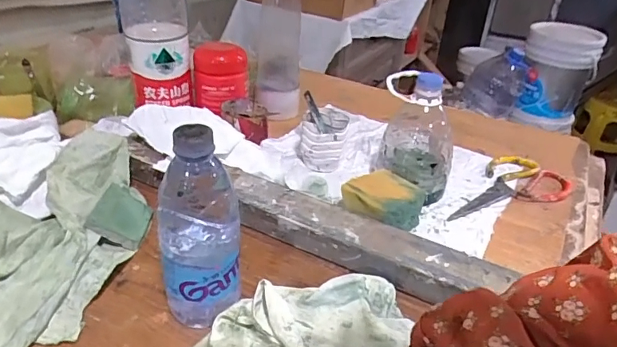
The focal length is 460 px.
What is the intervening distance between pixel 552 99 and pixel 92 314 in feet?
6.321

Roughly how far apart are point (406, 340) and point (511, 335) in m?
0.193

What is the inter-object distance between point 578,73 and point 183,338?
1.905 m

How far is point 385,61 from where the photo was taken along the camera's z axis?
1769 millimetres

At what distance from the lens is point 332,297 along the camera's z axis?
1.479 feet

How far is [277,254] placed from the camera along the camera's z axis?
0.531 metres

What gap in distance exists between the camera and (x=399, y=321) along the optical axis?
447mm

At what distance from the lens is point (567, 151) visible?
815mm

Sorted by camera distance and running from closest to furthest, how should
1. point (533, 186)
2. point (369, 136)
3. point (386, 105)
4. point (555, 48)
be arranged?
point (533, 186)
point (369, 136)
point (386, 105)
point (555, 48)

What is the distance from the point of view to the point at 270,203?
0.557 meters

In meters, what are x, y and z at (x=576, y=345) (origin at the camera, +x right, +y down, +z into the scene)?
(0.144, 0.092, 0.248)

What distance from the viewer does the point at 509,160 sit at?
0.741 m

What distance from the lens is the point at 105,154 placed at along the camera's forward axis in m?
0.611

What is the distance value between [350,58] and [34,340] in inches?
50.47

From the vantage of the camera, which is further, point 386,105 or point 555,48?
point 555,48

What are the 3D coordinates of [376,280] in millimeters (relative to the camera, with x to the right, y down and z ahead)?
(67, 106, 459)

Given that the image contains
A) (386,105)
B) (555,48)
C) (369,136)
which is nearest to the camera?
(369,136)

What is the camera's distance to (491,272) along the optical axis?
0.474m

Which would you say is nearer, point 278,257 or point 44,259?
point 44,259

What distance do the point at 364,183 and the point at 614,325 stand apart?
34.5 centimetres

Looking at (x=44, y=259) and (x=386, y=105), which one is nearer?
(x=44, y=259)

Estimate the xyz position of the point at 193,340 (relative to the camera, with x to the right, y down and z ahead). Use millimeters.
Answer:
(-106, 153, 425)

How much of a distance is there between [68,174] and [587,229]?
67.4 centimetres
